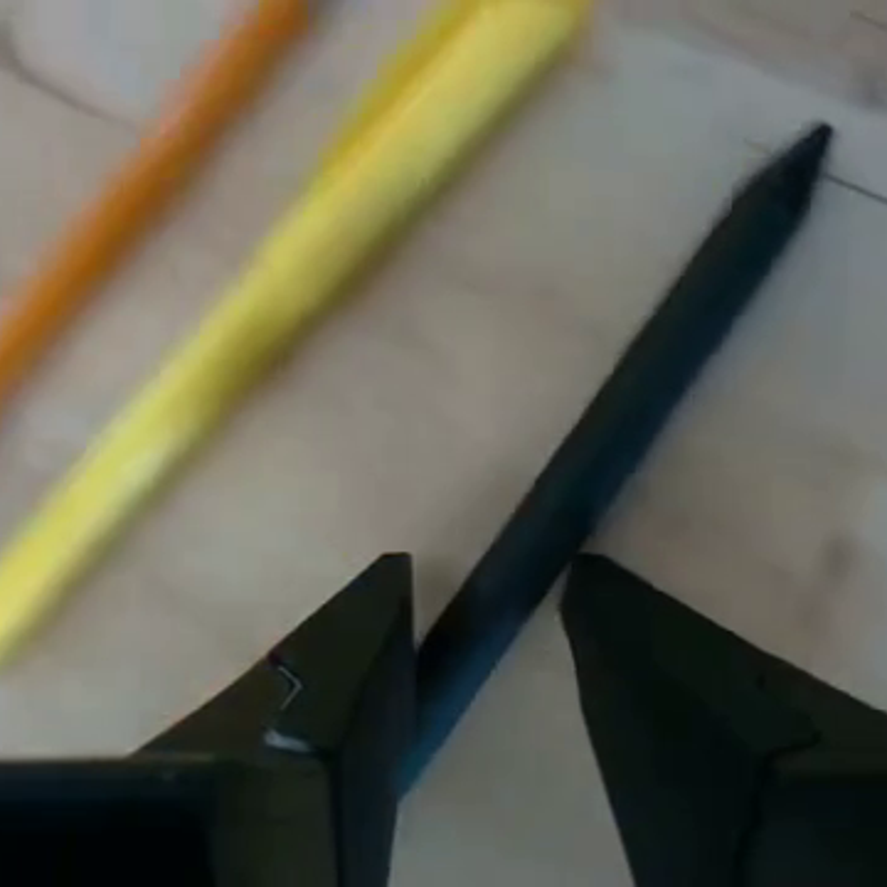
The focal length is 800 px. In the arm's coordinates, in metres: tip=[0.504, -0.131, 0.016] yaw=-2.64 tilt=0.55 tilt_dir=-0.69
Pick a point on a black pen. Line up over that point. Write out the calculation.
Black pen: at (545, 533)
Spot straight below the gripper: (496, 589)
Error right in the image ~ 0.007 m
Error up in the image ~ 0.007 m
Image right, in the arm's axes = (cos(yaw), sin(yaw)) = (cos(-2.64), sin(-2.64)) = (-0.877, -0.481)
Image up, in the arm's axes = (-sin(yaw), cos(yaw)) = (0.481, -0.877)
Move = error right * image right + error up * image up = 0.007 * (-0.877, -0.481) + 0.007 * (0.481, -0.877) = (-0.003, -0.010) m
Target = tip + move = (0.504, -0.131) + (-0.003, -0.010) = (0.501, -0.141) m
Length of the move = sqrt((-0.003)**2 + (-0.010)**2) = 0.010 m
Lined up already (within 0.02 m)? 0.010 < 0.02, so yes
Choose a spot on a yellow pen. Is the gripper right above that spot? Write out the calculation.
Yellow pen: at (469, 65)
Spot straight below the gripper: (496, 589)
Error right in the image ~ 0.000 m
Error up in the image ~ 0.070 m
Image right, in the arm's axes = (cos(yaw), sin(yaw)) = (cos(-2.64), sin(-2.64)) = (-0.877, -0.481)
Image up, in the arm's axes = (-sin(yaw), cos(yaw)) = (0.481, -0.877)
Move = error right * image right + error up * image up = 0.000 * (-0.877, -0.481) + 0.070 * (0.481, -0.877) = (0.034, -0.061) m
Target = tip + move = (0.504, -0.131) + (0.034, -0.061) = (0.538, -0.192) m
Length of the move = sqrt(0.034**2 + (-0.061)**2) = 0.070 m
Lined up (within 0.02 m)? 0.070 >= 0.02, so no
